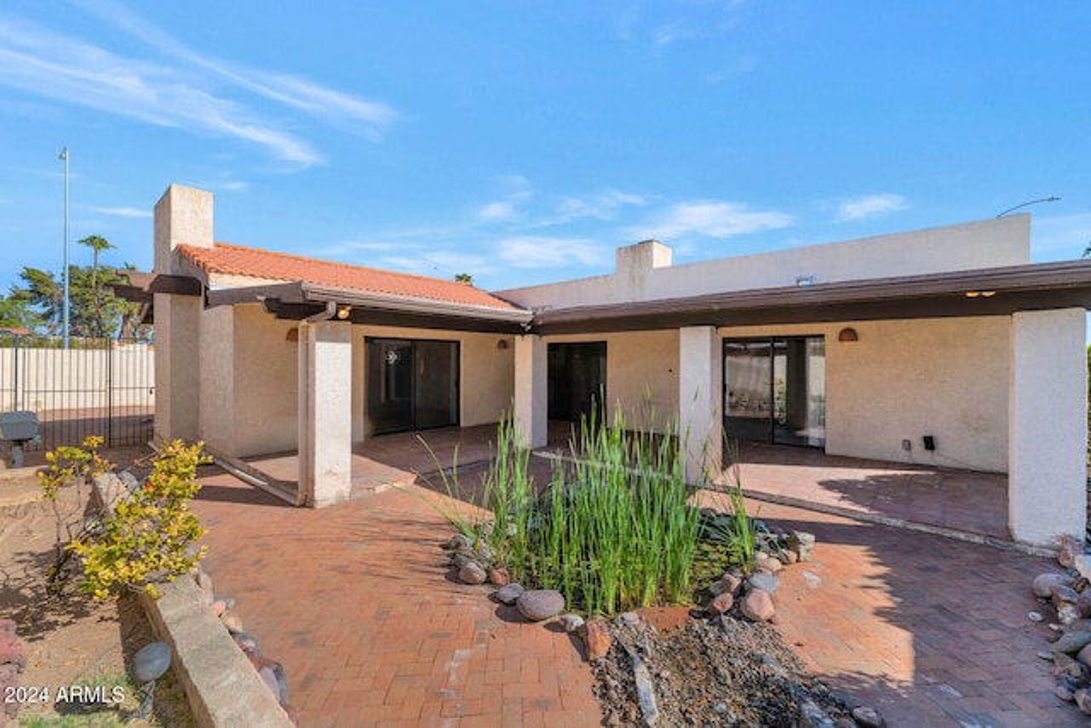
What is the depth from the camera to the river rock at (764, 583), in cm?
429.7
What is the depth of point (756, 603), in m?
3.832
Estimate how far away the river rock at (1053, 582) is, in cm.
421.5
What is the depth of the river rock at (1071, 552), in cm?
478.9
